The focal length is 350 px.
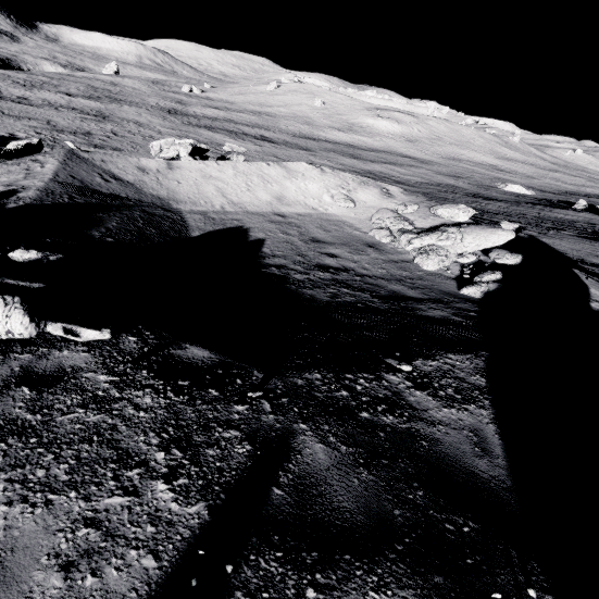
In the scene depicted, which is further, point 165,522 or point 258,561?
point 165,522

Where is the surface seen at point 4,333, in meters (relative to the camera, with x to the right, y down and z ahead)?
(-3.13, 0.36, 3.61)

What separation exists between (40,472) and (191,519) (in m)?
1.27

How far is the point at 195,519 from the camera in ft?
7.89

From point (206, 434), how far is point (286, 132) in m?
86.4

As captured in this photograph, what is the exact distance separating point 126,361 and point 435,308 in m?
5.88

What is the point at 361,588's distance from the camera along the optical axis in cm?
212

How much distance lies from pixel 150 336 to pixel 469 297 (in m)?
6.93

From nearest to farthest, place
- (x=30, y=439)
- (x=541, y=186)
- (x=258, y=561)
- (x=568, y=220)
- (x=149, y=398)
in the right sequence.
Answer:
1. (x=258, y=561)
2. (x=30, y=439)
3. (x=149, y=398)
4. (x=568, y=220)
5. (x=541, y=186)

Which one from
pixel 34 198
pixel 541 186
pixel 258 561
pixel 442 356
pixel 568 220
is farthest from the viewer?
pixel 541 186

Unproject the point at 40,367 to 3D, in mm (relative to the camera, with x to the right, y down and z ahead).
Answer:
(-2760, 731, 3625)

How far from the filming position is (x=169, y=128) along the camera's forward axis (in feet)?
184

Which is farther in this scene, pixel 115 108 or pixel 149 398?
pixel 115 108

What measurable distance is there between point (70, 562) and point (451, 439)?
11.1ft

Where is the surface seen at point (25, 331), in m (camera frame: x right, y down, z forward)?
(-2.94, 0.34, 3.66)

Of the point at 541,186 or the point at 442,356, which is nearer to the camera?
the point at 442,356

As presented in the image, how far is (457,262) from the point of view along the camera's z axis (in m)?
10.4

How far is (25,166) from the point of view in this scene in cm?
1158

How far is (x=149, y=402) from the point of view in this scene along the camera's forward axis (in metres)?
3.41

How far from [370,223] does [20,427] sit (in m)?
12.5

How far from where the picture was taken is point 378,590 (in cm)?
212

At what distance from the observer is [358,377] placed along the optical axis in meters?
4.25

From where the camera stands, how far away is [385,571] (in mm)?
2229
